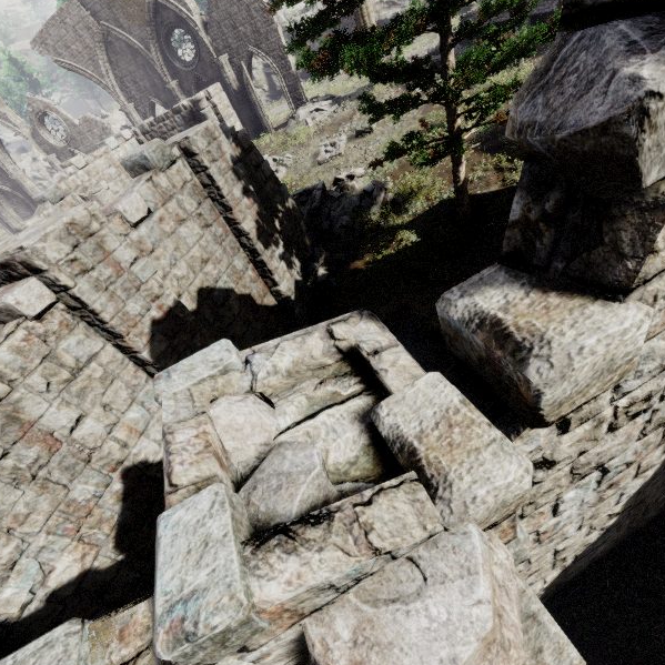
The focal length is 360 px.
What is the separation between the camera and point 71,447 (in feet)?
16.5

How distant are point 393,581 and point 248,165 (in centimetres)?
1070

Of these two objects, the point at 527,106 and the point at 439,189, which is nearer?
the point at 527,106

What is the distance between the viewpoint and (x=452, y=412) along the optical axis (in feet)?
5.25

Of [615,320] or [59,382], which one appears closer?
[615,320]

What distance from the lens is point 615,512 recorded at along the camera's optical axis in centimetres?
382

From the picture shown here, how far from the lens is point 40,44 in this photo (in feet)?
73.2

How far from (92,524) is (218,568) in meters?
5.45

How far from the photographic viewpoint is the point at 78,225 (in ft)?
16.8

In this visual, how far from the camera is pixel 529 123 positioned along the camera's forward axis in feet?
4.56

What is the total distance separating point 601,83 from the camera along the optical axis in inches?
45.8

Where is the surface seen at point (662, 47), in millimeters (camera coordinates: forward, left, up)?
(1112, -1038, 896)

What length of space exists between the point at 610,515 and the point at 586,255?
147 inches

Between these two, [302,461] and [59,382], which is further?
[59,382]

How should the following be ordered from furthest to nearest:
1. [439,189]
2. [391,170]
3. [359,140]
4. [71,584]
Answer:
1. [359,140]
2. [391,170]
3. [439,189]
4. [71,584]

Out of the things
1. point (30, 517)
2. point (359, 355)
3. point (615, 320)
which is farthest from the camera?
point (30, 517)

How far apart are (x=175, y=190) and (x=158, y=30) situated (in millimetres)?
20682

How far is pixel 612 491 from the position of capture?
327 centimetres

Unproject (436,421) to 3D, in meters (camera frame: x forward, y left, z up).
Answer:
(1.59, -0.48, -0.41)

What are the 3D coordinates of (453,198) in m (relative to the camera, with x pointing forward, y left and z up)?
(11.78, -4.02, 4.43)

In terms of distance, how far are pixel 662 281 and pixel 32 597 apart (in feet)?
22.7

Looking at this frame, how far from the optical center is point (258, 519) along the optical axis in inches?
56.3

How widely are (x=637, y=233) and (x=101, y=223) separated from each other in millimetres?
6298
